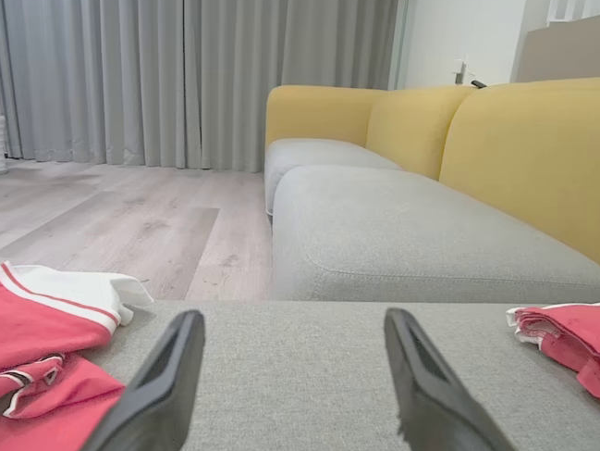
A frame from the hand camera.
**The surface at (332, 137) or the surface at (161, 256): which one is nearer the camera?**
surface at (161, 256)

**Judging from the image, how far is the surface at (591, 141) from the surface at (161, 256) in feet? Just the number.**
4.4

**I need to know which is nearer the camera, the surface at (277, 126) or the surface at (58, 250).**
surface at (58, 250)

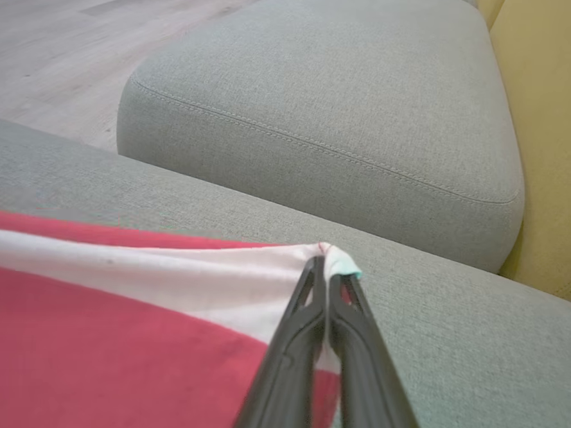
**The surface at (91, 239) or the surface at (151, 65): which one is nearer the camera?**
surface at (91, 239)

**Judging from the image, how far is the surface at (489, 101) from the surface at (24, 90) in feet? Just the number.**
3.9

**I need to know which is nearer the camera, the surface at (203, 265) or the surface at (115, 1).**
surface at (203, 265)

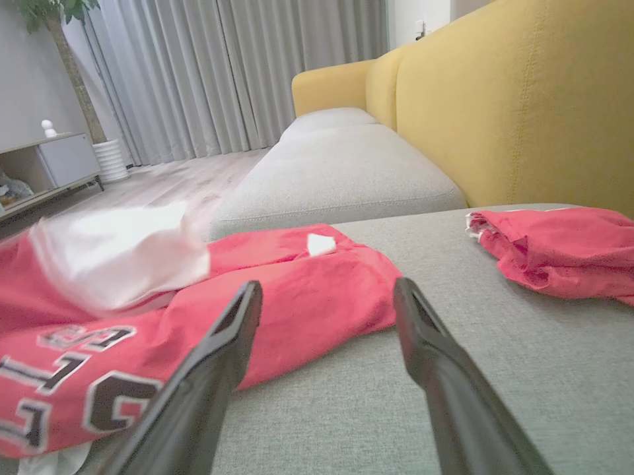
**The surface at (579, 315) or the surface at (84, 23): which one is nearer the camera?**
surface at (579, 315)

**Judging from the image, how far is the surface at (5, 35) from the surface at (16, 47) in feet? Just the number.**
0.3

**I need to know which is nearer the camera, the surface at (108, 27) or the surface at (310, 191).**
surface at (310, 191)

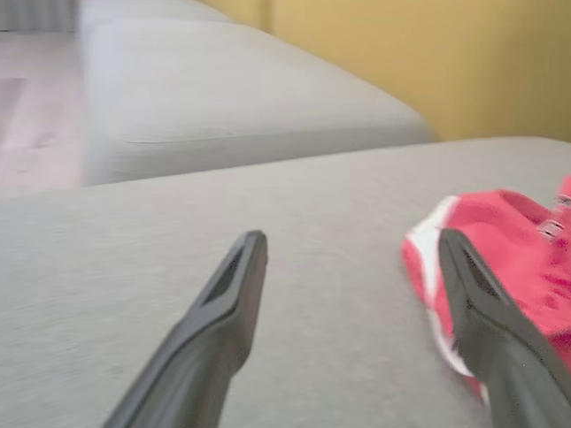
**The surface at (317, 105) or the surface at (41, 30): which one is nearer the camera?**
surface at (317, 105)

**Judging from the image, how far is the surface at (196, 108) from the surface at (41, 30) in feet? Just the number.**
10.2

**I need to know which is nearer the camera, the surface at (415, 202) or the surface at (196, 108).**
surface at (415, 202)

